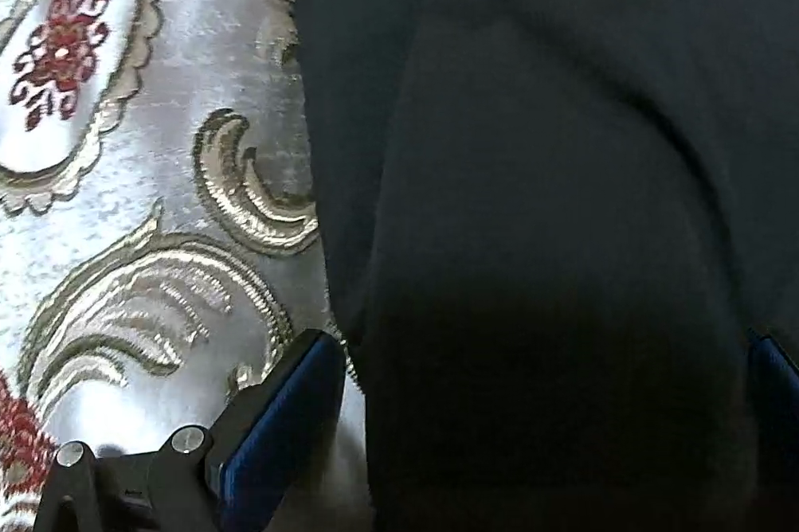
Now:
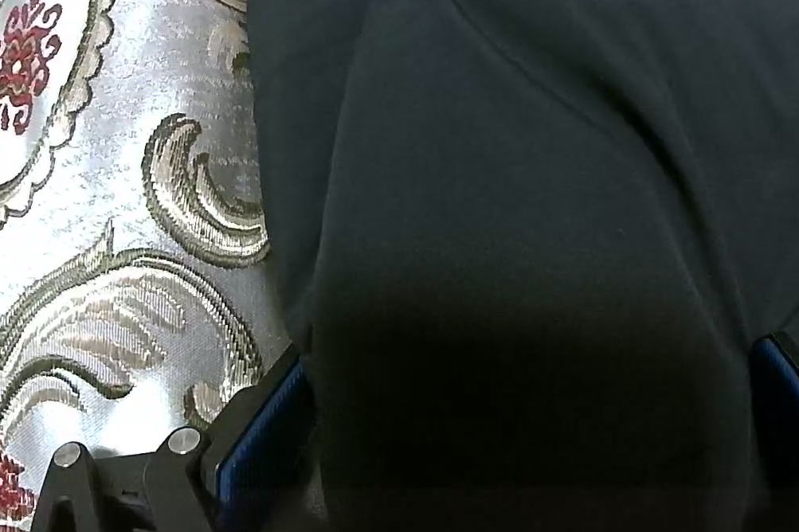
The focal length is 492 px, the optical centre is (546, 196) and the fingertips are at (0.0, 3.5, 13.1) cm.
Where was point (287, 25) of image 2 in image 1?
[337, 24]
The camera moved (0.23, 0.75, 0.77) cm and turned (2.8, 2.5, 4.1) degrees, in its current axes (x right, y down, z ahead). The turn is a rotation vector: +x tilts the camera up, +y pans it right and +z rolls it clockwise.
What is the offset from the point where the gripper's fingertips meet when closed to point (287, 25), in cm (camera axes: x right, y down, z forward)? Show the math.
In image 1: (337, 24)
Lens distortion: too large to triangulate
Depth ~ 11.3 cm
Right of the camera ~ -7.0 cm
Down from the camera ~ -4.6 cm
From the fingertips = (right, down, depth) - fingertips = (-7.0, -4.6, 11.3) - (0.0, 3.5, 13.1) = (-7.0, -8.1, -1.8) cm
Would the fingertips close on that exact spot? no
